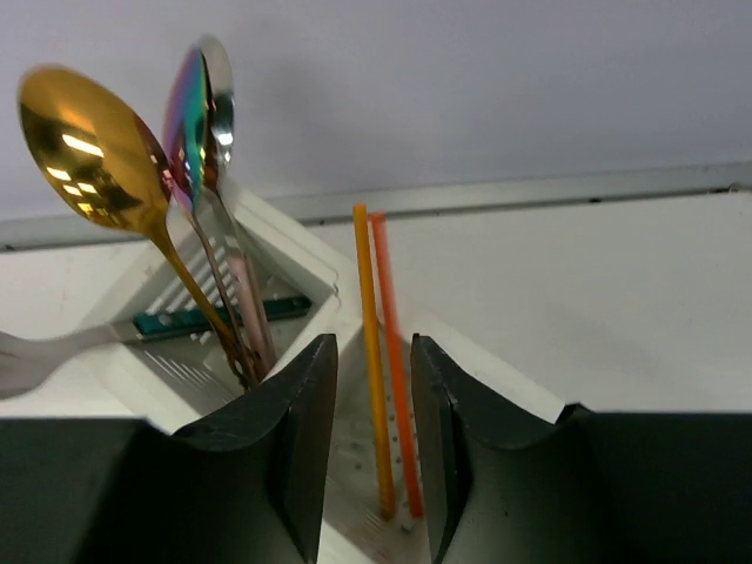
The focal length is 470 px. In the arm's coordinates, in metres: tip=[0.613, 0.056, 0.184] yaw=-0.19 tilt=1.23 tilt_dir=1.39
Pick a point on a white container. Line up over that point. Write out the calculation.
White container: pixel (173, 382)
Where the gripper would land: (377, 372)
Gap right in the picture ≈ -0.089 m
Gap up in the picture ≈ -0.003 m
Picture right, in the arm's axes = (cos(yaw), sin(yaw)) = (cos(-0.19), sin(-0.19)) = (0.982, -0.189)
Picture up, in the arm's axes = (-sin(yaw), cos(yaw)) = (0.189, 0.982)
Move = gap right * picture right + gap up * picture up = -0.089 * (0.982, -0.189) + (-0.003) * (0.189, 0.982) = (-0.088, 0.014) m
Goal = tip + move = (0.613, 0.056) + (-0.088, 0.014) = (0.525, 0.070) m
Distance to move = sqrt((-0.088)^2 + 0.014^2) = 0.089 m
Already lined up (within 0.02 m)? 0.089 >= 0.02, so no
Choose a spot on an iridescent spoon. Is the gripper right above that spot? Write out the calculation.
Iridescent spoon: pixel (183, 135)
Where the gripper would land: (377, 372)
Gap right in the picture ≈ -0.078 m
Gap up in the picture ≈ 0.090 m
Picture right, in the arm's axes = (cos(yaw), sin(yaw)) = (cos(-0.19), sin(-0.19)) = (0.982, -0.189)
Picture up, in the arm's axes = (-sin(yaw), cos(yaw)) = (0.189, 0.982)
Move = gap right * picture right + gap up * picture up = -0.078 * (0.982, -0.189) + 0.090 * (0.189, 0.982) = (-0.060, 0.103) m
Goal = tip + move = (0.613, 0.056) + (-0.060, 0.103) = (0.553, 0.159) m
Distance to move = sqrt((-0.060)^2 + 0.103^2) = 0.119 m
Lined up (within 0.02 m)? 0.119 >= 0.02, so no
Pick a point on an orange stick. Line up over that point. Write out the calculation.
Orange stick: pixel (408, 452)
Where the gripper would land: (377, 372)
Gap right in the picture ≈ 0.012 m
Gap up in the picture ≈ -0.031 m
Picture right, in the arm's axes = (cos(yaw), sin(yaw)) = (cos(-0.19), sin(-0.19)) = (0.982, -0.189)
Picture up, in the arm's axes = (-sin(yaw), cos(yaw)) = (0.189, 0.982)
Move = gap right * picture right + gap up * picture up = 0.012 * (0.982, -0.189) + (-0.031) * (0.189, 0.982) = (0.006, -0.033) m
Goal = tip + move = (0.613, 0.056) + (0.006, -0.033) = (0.619, 0.023) m
Distance to move = sqrt(0.006^2 + (-0.033)^2) = 0.034 m
Already lined up (within 0.02 m)? 0.034 >= 0.02, so no
